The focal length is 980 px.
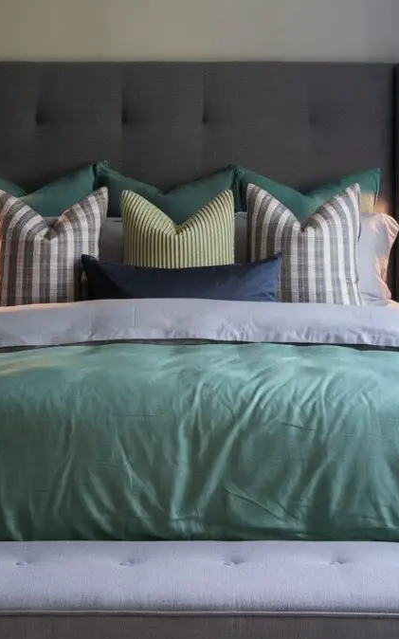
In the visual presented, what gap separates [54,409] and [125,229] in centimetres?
171

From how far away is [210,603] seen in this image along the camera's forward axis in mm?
1753

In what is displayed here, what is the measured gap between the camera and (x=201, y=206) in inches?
160

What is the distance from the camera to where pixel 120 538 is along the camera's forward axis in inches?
81.7

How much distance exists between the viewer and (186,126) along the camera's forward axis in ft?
13.9

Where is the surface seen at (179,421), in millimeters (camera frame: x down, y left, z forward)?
(220, 43, 2137)

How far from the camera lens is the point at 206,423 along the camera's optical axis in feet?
7.00

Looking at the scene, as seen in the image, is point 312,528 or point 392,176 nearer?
point 312,528

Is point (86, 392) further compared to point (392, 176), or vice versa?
point (392, 176)

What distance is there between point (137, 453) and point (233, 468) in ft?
0.67

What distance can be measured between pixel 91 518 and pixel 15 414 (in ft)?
0.93

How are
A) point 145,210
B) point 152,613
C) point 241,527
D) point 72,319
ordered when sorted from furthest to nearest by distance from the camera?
1. point 145,210
2. point 72,319
3. point 241,527
4. point 152,613

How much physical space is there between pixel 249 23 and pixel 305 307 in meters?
1.93

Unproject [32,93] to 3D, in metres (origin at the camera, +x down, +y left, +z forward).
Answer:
(-0.98, 0.72, 4.22)

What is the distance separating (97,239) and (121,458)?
1.81m

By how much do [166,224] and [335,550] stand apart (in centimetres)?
201

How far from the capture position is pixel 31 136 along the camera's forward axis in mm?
4239

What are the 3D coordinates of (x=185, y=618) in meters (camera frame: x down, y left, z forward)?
(0.52, 0.03, 1.75)

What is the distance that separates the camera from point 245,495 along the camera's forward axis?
6.82ft

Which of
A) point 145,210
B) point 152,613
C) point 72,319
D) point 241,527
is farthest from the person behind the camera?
point 145,210

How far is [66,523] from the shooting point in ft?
6.79

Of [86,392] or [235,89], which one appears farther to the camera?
[235,89]

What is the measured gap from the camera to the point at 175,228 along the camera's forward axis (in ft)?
12.3
